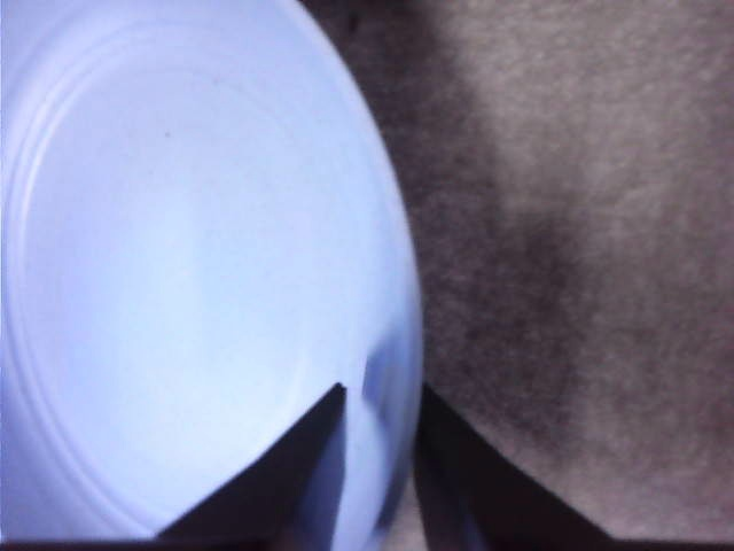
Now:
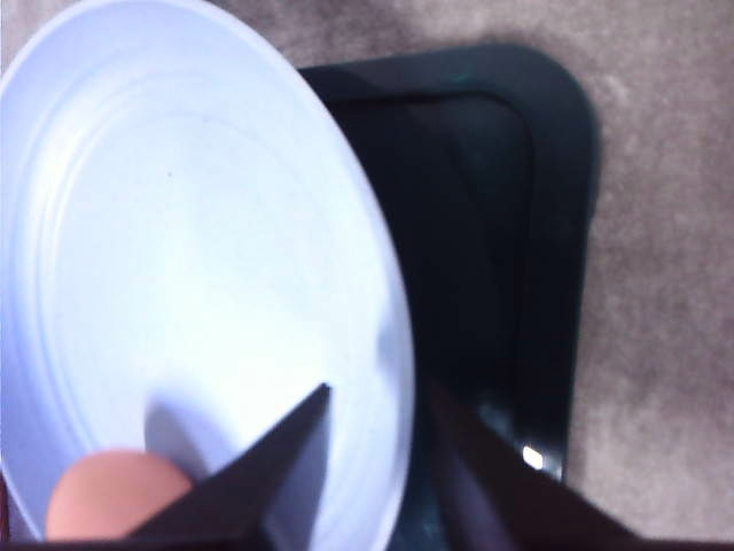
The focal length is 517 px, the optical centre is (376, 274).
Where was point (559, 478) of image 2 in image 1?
on the gripper
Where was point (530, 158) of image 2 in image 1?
out of view
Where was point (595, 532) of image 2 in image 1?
on the gripper
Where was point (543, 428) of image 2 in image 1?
moved
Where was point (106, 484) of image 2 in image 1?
out of view
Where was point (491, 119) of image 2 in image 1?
out of view
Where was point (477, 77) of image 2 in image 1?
out of view
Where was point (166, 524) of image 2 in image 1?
on the gripper
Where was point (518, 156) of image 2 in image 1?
out of view
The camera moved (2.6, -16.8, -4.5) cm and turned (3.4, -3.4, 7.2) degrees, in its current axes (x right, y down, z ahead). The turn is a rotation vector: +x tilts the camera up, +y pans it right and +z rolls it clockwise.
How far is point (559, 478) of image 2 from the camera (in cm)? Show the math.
In image 1: it moves with the camera, so can't triangulate
Depth ≈ 11.6 cm
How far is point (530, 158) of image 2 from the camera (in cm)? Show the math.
In image 1: out of view, so can't triangulate
Depth ≈ 11.4 cm
